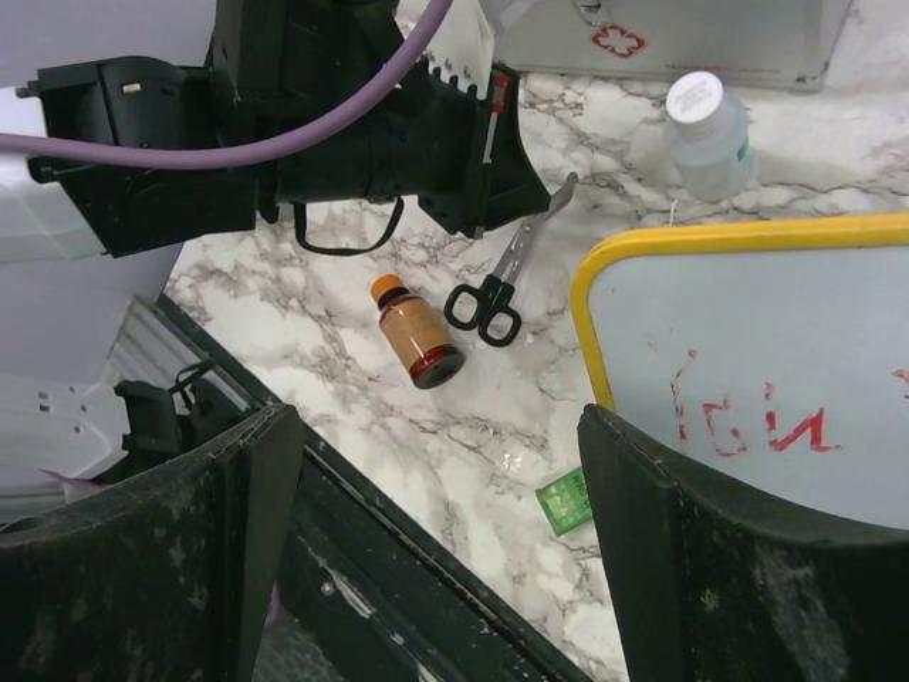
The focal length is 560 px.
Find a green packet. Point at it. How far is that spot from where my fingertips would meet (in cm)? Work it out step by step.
Where the fingertips would meet: at (436, 418), depth ≈ 14.9 cm
Green packet: at (567, 500), depth ≈ 37.4 cm
Forward = object depth − fingertip depth = 37.4 − 14.9 = 22.5 cm
Right of the fingertips ≈ 7.9 cm
Down from the fingertips ≈ 8.5 cm
Total distance = √(forward² + right² + down²) = √(22.5² + 7.9² + 8.5²) = 25.3 cm
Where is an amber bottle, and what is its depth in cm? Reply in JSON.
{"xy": [415, 337], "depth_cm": 43.2}
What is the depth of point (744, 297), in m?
0.151
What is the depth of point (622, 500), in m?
0.108
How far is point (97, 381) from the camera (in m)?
0.745
